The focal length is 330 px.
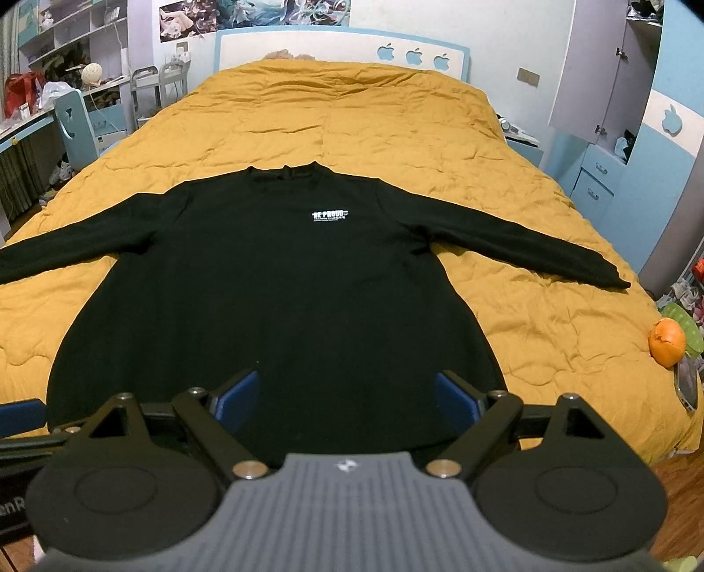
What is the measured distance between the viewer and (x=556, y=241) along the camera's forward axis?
559 millimetres

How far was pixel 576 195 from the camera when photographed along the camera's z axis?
1.643 metres

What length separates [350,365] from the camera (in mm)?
339

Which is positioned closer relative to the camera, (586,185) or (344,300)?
(344,300)

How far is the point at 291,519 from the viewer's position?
46mm

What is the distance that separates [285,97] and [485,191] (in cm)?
111.6

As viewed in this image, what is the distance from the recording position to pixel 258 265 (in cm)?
46.1

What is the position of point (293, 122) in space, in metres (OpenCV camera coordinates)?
(-0.222, -0.647, 1.106)

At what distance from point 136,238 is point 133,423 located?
0.547 meters

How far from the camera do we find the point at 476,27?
1.390 m

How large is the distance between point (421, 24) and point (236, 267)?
6.291 feet

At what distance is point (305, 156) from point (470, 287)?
1.937 feet

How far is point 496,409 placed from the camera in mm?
81

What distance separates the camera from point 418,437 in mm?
276

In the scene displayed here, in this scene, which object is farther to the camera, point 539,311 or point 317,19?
point 317,19

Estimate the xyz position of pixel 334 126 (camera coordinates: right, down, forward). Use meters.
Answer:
(-0.066, -0.620, 1.100)

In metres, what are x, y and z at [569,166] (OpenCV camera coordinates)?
(1.391, -0.828, 1.673)

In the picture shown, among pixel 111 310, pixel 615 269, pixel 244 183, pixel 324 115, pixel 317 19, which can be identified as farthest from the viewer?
pixel 317 19

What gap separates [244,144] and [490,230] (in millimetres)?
761

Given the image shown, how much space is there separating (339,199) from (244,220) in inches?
7.53

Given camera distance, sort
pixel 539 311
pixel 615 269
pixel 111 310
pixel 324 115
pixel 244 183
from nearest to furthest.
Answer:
pixel 111 310 → pixel 539 311 → pixel 615 269 → pixel 244 183 → pixel 324 115

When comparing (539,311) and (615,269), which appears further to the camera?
(615,269)

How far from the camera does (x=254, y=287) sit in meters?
0.424
